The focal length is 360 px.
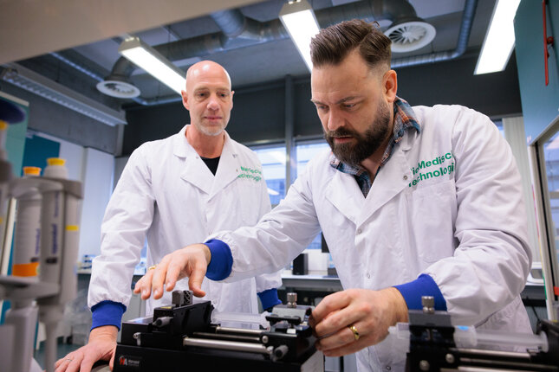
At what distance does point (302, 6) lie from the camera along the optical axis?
240 centimetres

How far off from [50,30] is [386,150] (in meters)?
1.60

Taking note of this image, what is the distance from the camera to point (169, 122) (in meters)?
5.50

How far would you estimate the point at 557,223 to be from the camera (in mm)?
2096

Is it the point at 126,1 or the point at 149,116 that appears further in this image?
the point at 149,116

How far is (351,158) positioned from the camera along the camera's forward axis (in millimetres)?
1097

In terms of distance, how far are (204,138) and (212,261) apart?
0.81m

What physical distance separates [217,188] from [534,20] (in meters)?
1.94

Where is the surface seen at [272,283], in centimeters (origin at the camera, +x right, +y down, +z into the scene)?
(-3, 43, 160)

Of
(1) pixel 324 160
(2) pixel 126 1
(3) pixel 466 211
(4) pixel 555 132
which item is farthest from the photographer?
(4) pixel 555 132

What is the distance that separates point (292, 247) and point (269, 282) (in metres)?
0.42

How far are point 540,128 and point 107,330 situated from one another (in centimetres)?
230

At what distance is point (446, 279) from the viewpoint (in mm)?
725

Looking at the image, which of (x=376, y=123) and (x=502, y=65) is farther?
(x=502, y=65)

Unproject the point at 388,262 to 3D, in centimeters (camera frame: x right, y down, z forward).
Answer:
(30, 21, 99)

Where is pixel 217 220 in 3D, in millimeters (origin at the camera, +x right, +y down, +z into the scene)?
(-265, 145, 1521)

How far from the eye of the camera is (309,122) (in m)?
4.79

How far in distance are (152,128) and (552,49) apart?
202 inches

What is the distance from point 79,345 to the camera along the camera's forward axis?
398cm

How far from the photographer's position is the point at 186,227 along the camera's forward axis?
148 cm

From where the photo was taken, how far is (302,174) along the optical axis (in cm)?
134

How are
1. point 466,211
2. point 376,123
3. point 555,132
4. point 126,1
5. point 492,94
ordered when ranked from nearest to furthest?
point 466,211, point 376,123, point 126,1, point 555,132, point 492,94
